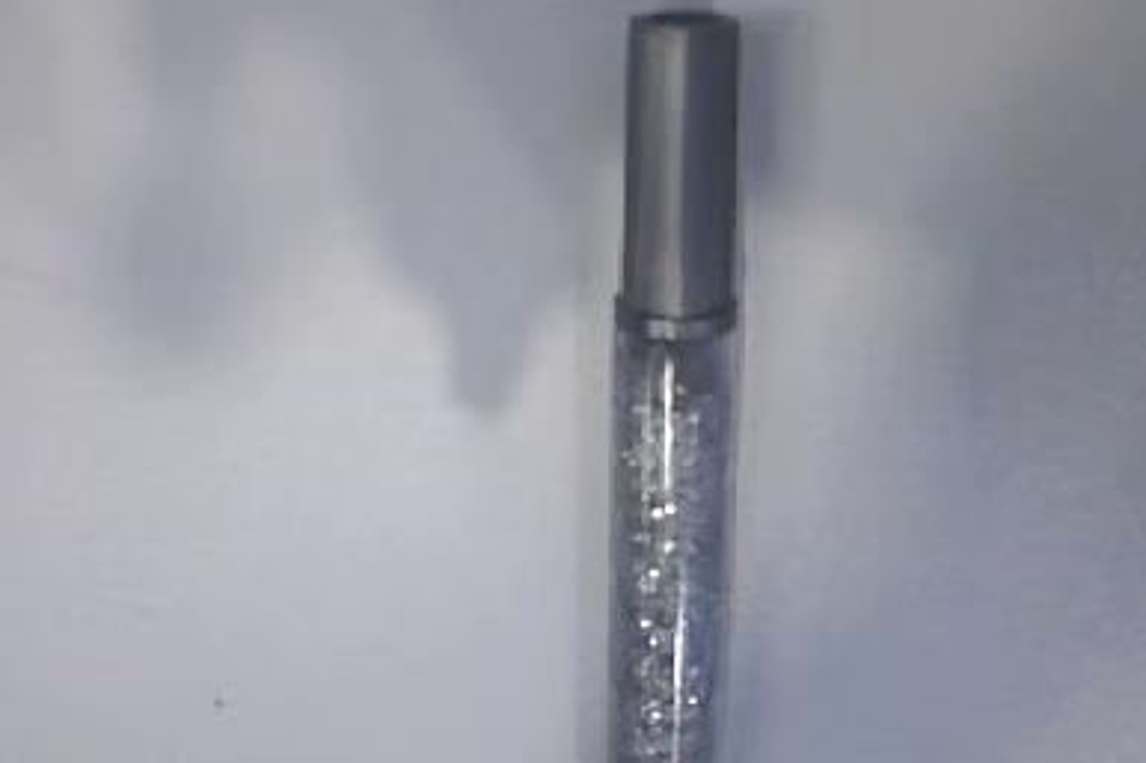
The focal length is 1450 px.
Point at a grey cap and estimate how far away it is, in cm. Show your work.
Location: (681, 87)
Edge pixels: (678, 317), (686, 14)
Apparent size = √((686 - 678)² + (317 - 14)²) = 303 px
Real size ≈ 3.1 cm
Depth = focal length · real size / apparent size = 1450 · 3.1 / 303 = 14.8 cm
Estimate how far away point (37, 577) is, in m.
0.186
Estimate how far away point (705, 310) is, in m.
0.159
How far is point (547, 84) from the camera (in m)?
0.158
